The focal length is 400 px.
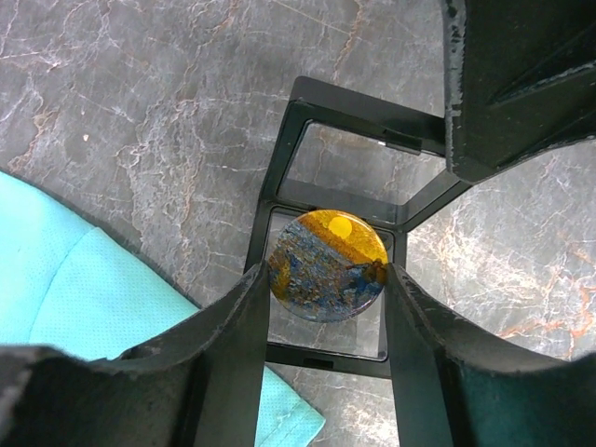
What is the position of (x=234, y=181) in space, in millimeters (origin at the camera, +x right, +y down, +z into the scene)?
(-30, -20, 196)

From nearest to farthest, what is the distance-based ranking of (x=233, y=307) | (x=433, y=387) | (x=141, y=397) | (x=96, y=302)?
(x=141, y=397)
(x=433, y=387)
(x=233, y=307)
(x=96, y=302)

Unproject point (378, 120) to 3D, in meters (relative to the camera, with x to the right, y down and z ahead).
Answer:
(0.023, -0.029, 0.113)

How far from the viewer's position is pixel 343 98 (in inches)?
4.45

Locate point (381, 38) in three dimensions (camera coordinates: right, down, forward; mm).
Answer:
(42, -93, 199)

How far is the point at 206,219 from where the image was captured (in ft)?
0.641

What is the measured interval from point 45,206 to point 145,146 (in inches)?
1.99

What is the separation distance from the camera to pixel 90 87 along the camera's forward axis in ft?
0.658

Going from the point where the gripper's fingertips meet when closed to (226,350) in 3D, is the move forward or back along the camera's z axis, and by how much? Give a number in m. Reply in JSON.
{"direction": "back", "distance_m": 0.067}

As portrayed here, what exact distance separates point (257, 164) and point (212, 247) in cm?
4.5

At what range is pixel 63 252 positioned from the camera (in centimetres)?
18.2

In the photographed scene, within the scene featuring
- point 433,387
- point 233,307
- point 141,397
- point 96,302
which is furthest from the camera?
point 96,302

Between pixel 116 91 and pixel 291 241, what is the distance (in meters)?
0.124

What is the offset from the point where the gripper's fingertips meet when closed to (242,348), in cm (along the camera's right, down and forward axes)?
(-2.4, 1.0, -5.4)

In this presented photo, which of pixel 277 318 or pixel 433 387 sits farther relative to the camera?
pixel 277 318

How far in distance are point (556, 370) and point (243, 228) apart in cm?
16.6

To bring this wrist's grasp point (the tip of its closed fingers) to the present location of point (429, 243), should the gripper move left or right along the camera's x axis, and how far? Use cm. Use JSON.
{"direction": "right", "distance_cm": 5.3}

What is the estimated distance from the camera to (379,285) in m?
0.143

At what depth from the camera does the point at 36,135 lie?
20.0 cm

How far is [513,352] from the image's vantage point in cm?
7.0

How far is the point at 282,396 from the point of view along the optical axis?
7.27 inches

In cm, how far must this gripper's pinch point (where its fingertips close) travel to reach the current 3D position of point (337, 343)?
5.7

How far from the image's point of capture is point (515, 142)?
10.2cm

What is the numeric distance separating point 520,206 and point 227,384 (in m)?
0.172

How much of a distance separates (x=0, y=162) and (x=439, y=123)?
19.8cm

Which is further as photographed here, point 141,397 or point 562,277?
point 562,277

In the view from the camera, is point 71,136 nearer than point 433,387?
No
